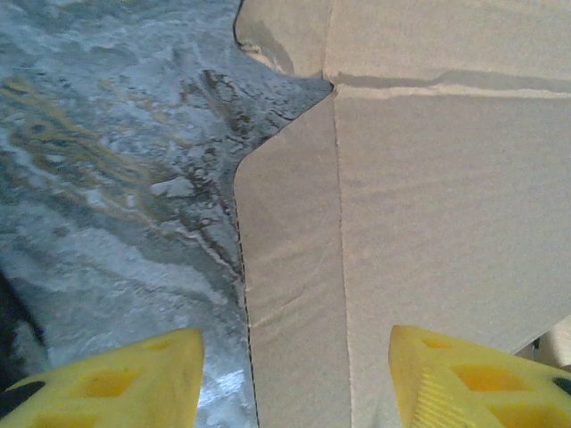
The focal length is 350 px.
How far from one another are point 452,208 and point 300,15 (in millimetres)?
166

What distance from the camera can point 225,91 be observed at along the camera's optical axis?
5.88 inches

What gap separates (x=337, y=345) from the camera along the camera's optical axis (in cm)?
20.6

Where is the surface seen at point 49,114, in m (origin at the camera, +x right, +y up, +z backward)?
(-0.081, 0.034, -0.117)

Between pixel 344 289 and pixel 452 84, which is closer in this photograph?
pixel 344 289

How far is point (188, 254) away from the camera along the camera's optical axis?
0.150 m

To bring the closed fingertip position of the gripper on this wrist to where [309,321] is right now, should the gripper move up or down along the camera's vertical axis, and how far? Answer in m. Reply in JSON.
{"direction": "down", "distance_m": 0.024}

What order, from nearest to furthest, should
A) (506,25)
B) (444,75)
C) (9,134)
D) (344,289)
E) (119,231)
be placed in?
(9,134), (119,231), (344,289), (444,75), (506,25)

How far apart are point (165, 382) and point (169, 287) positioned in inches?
3.26

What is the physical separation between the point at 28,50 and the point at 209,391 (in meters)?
0.154

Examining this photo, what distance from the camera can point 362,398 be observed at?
22.5cm

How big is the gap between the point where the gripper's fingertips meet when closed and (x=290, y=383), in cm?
11.3

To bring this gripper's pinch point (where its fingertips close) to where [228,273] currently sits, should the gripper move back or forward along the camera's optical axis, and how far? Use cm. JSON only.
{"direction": "forward", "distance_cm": 6.9}

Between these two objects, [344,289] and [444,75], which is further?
[444,75]

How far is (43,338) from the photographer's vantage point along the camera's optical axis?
12.4 centimetres

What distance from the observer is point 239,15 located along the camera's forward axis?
14.8cm

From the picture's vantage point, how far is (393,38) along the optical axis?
19.7 centimetres

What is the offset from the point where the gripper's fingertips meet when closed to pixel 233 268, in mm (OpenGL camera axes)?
(-28, 10, -70)

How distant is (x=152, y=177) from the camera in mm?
138

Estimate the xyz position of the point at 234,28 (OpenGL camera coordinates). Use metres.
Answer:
(-0.024, 0.079, -0.148)

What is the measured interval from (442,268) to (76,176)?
233 mm

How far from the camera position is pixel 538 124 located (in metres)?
0.299

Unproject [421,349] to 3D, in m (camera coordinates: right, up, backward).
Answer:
(0.028, -0.029, -0.075)

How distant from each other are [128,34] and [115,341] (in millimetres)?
118

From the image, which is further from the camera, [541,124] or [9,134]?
[541,124]

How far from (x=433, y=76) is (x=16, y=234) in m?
0.229

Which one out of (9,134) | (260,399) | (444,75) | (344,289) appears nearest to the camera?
(9,134)
